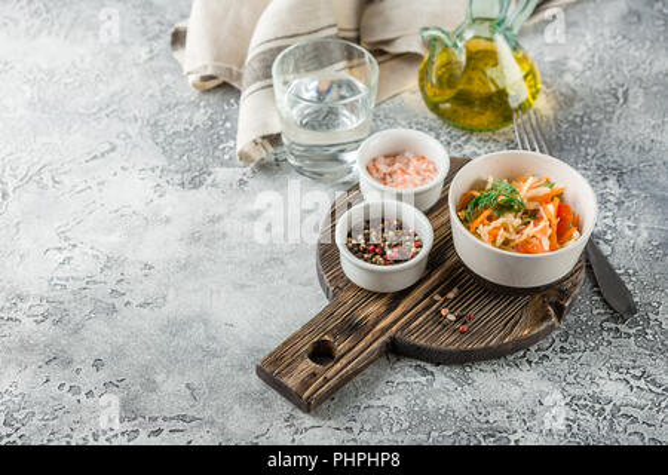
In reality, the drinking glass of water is 78 millimetres wide.
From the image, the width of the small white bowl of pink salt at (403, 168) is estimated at 69 millimetres.
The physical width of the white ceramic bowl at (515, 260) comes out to 103 millimetres.
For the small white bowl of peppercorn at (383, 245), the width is 69 millimetres.
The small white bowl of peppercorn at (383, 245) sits 872 millimetres from the camera.
